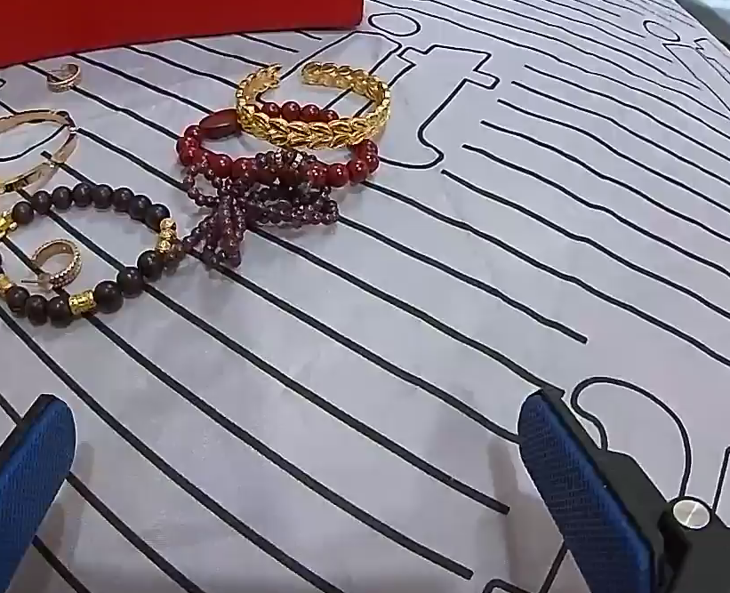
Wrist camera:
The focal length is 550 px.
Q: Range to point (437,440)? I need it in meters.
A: approx. 0.13m
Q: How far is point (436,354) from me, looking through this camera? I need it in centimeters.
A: approx. 15cm
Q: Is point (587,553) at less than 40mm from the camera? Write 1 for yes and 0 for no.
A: 0
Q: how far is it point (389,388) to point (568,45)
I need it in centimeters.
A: approx. 21cm
